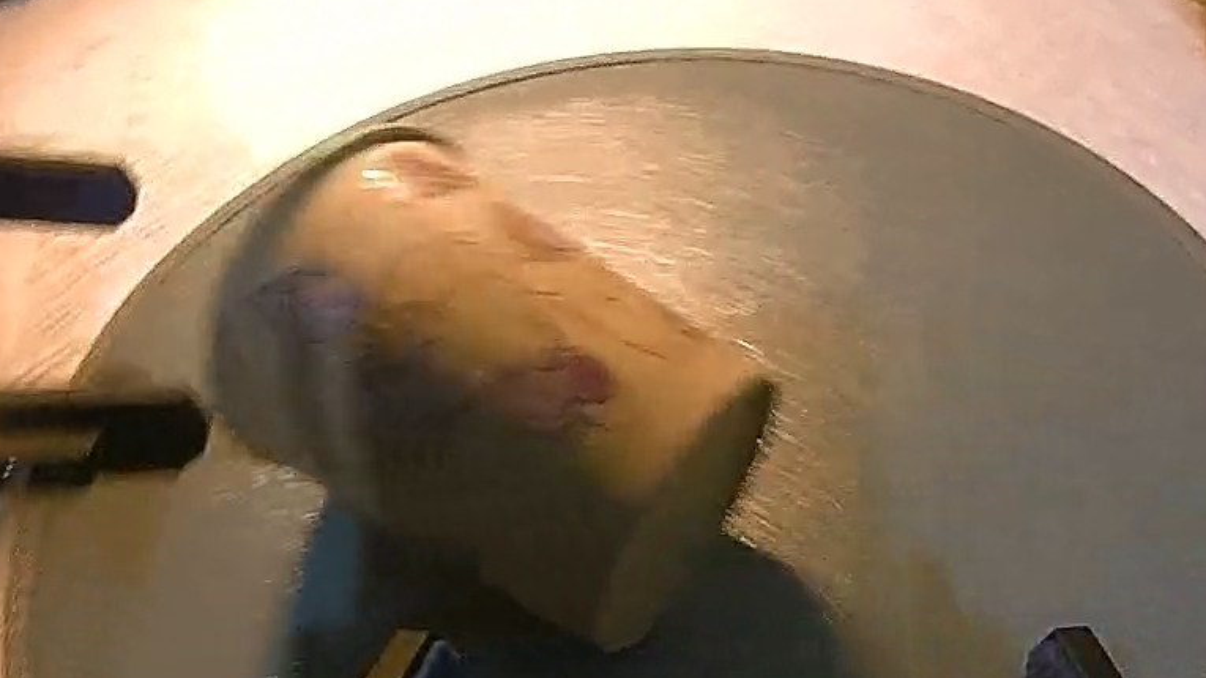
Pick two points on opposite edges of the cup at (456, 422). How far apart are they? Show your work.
Actual size ≈ 5.7 cm
Edge pixels: (383, 529), (577, 245)
Size in pixels = sqrt((577 - 383)^2 + (529 - 245)^2) = 344 px
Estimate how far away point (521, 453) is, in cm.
13.9
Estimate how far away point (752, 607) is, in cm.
18.3
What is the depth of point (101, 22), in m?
0.36
